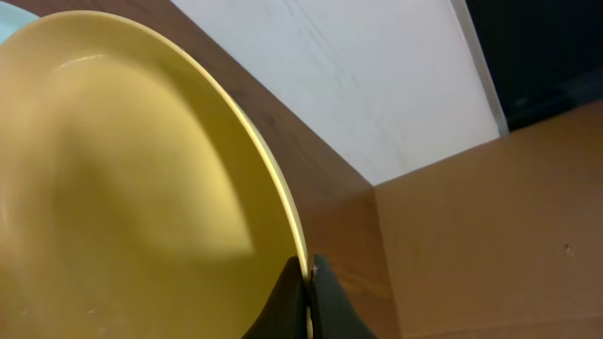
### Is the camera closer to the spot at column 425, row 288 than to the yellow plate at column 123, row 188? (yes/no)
no

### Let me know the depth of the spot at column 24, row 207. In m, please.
0.133

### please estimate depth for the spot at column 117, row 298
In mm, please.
136

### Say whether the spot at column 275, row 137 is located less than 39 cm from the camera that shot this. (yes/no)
no

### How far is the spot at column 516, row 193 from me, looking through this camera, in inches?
23.6

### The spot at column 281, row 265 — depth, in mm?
106

